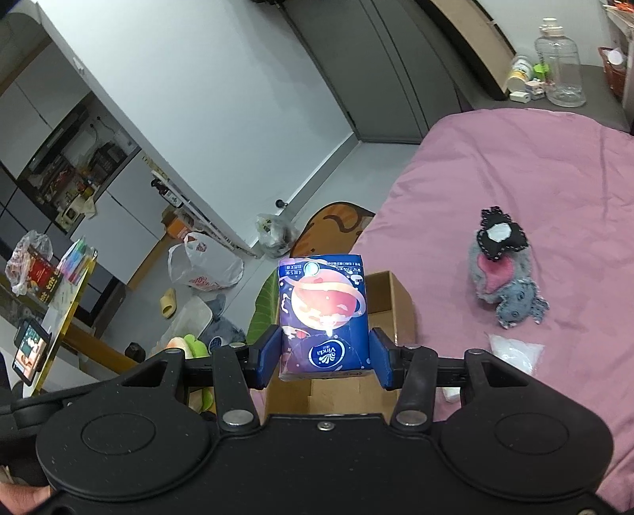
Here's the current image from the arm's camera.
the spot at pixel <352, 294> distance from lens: 14.0 centimetres.
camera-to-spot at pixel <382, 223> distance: 49.7 centimetres.
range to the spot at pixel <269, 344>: 11.2 centimetres.
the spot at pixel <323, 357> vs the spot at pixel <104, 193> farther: The spot at pixel <104, 193>.
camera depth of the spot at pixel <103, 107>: 174.3 centimetres.
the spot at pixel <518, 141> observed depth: 43.0 centimetres.
